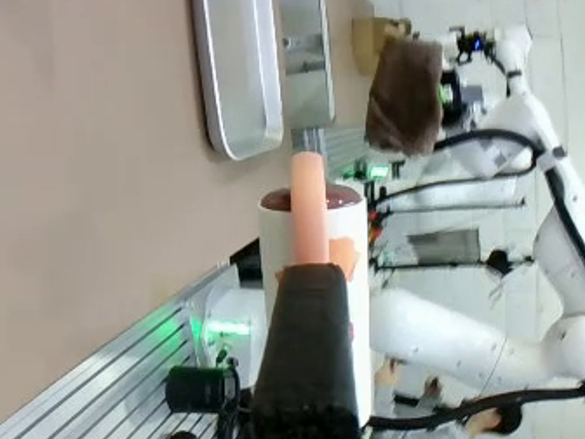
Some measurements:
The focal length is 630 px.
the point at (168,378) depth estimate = 97.9cm
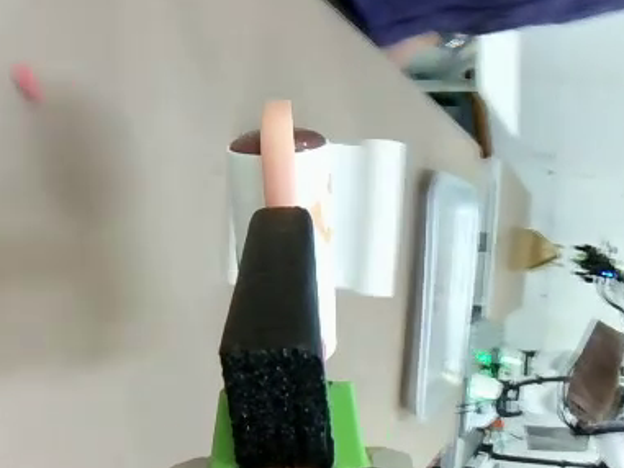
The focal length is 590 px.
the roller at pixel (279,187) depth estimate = 17.3cm
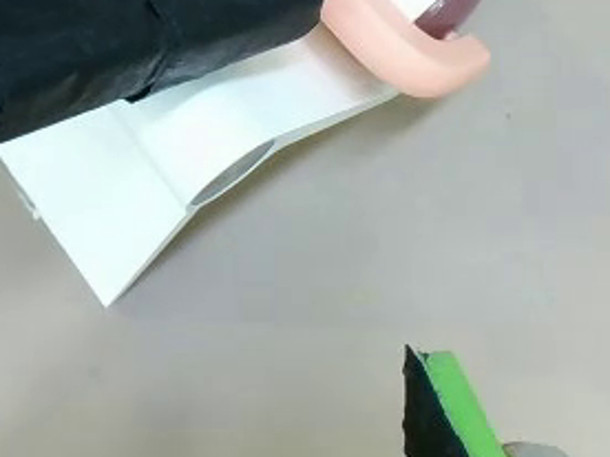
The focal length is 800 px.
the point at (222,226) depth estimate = 24.8cm
